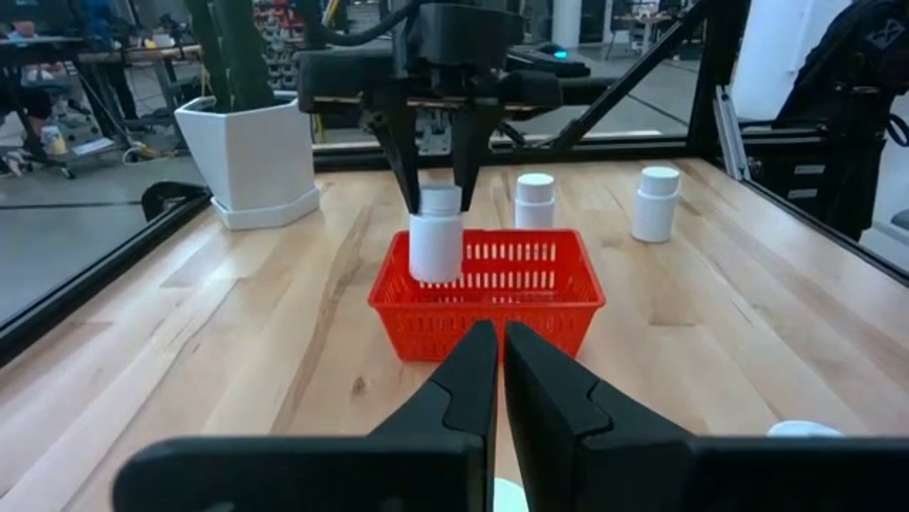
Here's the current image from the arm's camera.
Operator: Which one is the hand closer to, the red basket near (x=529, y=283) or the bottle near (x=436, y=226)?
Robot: the bottle
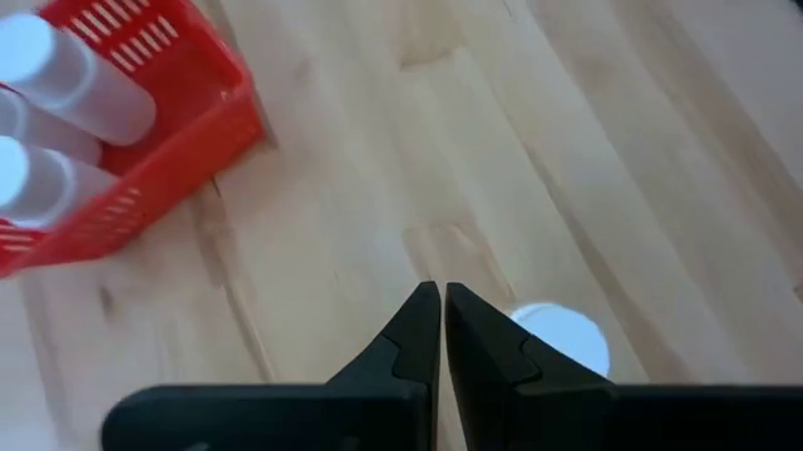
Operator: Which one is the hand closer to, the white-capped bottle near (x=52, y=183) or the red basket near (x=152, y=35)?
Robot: the white-capped bottle
